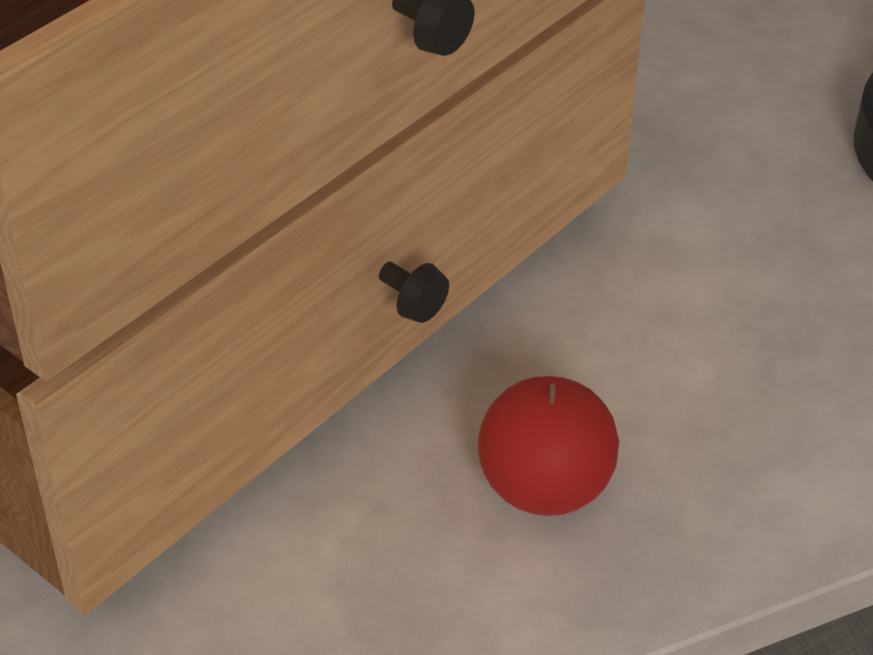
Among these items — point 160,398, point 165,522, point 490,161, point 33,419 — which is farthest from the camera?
point 490,161

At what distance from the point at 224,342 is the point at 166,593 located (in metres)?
0.127

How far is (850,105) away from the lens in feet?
3.362

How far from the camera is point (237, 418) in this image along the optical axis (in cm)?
76.1

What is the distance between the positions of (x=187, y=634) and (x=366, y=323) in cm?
16.3

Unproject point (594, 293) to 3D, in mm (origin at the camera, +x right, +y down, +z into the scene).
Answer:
(82, -18, 911)

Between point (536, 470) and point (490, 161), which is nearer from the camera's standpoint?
point (536, 470)

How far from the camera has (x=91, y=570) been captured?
28.72 inches

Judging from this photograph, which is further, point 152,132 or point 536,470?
point 536,470

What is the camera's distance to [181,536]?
0.771 metres

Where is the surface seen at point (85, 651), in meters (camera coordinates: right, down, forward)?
(-0.151, 0.140, 0.753)

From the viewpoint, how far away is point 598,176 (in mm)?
921

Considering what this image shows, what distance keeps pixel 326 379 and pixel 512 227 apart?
0.135m

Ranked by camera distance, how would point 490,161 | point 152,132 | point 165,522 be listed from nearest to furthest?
point 152,132 < point 165,522 < point 490,161

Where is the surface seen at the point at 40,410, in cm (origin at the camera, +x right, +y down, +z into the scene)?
(-14.8, 3.1, 65.1)

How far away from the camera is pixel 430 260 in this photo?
32.48 inches

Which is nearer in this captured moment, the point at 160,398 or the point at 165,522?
the point at 160,398

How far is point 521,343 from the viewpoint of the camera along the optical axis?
2.904 ft

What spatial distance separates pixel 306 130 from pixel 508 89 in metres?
0.155

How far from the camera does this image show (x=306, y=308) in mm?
761

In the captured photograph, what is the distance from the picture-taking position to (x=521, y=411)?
0.775m

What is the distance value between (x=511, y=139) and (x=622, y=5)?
0.294 ft

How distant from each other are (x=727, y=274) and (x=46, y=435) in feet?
1.327
